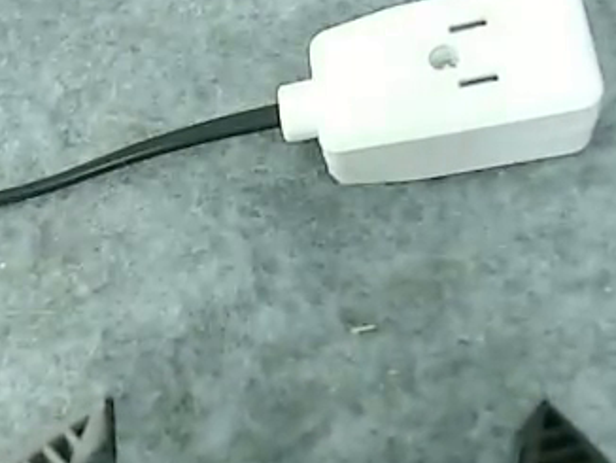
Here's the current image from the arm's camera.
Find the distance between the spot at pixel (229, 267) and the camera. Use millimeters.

About 170 mm

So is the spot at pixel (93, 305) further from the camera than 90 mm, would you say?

Yes

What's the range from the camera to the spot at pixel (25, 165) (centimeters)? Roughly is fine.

About 18 cm

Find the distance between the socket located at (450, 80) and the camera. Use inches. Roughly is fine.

About 6 in

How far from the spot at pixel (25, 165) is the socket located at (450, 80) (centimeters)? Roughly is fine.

About 9 cm

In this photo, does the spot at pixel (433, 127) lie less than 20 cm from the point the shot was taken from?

Yes

